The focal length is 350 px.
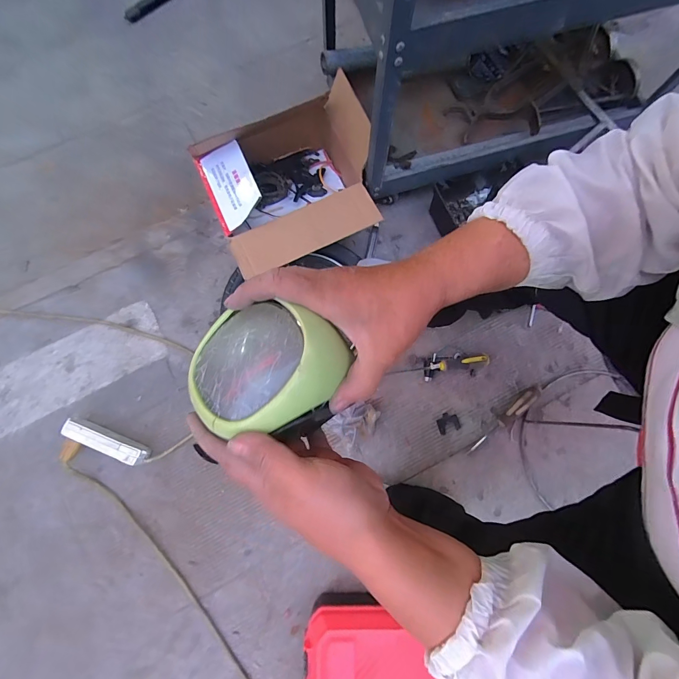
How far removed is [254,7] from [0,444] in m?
1.32

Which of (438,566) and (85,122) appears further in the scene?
(85,122)

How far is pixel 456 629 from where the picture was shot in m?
0.21

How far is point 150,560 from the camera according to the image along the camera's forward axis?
29.34 inches

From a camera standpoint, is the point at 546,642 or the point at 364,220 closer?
the point at 546,642

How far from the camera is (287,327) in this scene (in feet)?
0.84

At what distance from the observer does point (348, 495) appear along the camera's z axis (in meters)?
0.22

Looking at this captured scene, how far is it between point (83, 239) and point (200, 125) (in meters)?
0.43

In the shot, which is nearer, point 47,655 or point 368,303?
point 368,303

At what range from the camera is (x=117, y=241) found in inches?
34.31

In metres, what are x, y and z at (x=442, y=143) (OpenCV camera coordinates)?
(0.251, -0.477, 0.842)

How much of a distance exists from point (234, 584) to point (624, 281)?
0.85 m

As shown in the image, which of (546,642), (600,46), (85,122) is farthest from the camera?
(85,122)

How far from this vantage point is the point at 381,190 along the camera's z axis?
780mm

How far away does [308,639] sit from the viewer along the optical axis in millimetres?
632

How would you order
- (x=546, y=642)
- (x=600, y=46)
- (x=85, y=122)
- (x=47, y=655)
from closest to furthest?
(x=546, y=642) < (x=47, y=655) < (x=600, y=46) < (x=85, y=122)

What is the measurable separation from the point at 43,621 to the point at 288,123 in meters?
1.18

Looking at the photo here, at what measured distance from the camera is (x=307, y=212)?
29.01 inches

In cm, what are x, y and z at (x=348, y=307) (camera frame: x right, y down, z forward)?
(0.7, -2.3, 25.4)

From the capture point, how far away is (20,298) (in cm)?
84.0

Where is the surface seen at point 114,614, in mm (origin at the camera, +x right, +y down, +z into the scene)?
(-465, 569, 716)

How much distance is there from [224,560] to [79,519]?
13.02 inches

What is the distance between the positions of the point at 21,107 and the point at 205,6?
1.940 ft
